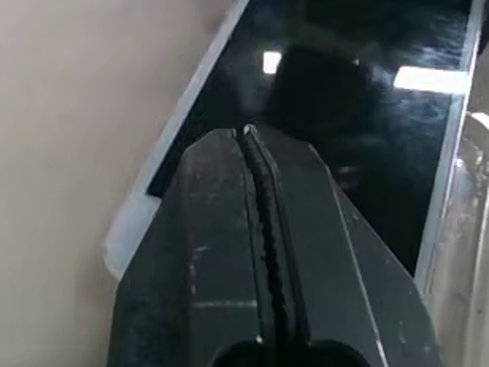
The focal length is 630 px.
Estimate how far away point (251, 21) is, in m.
0.149
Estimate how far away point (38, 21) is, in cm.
18.5
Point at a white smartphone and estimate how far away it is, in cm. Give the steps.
Position in the image: (345, 45)
Edge pixels: (189, 85), (457, 140)
Apparent span = sqrt((457 - 189)^2 + (140 - 85)^2) = 274 px
Physical span ≈ 5.7 cm
Depth = focal length * physical span / apparent span = 630 * 5.7 / 274 = 13.1 cm
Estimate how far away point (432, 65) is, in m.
0.137
